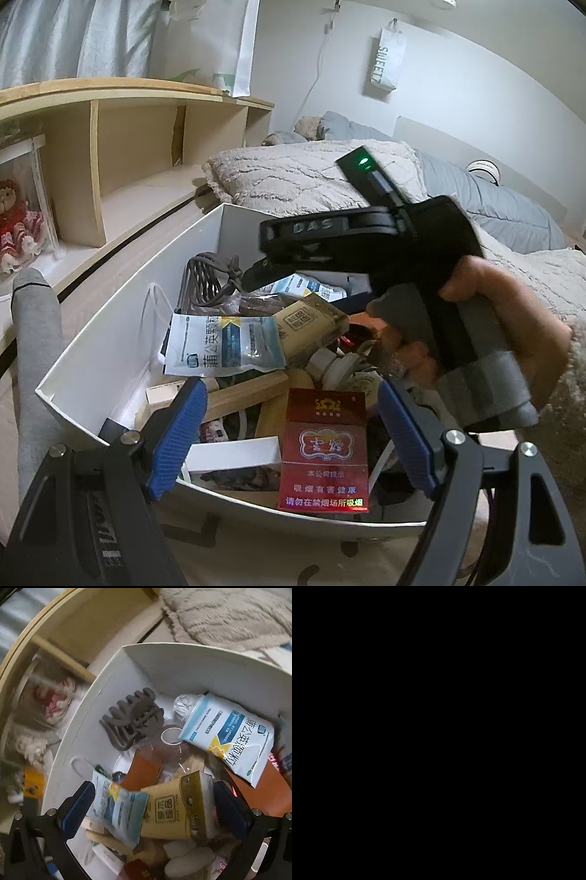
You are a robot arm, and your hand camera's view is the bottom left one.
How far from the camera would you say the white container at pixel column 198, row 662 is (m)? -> 0.113 metres.
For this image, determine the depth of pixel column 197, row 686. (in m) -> 0.148 metres.
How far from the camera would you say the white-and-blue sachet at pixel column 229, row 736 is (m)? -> 0.112 metres.
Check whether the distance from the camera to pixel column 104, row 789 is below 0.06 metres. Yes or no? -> No.
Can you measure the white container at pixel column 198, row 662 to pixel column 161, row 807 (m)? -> 0.136 metres.
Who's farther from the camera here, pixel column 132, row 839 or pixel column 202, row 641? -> Pixel column 202, row 641.
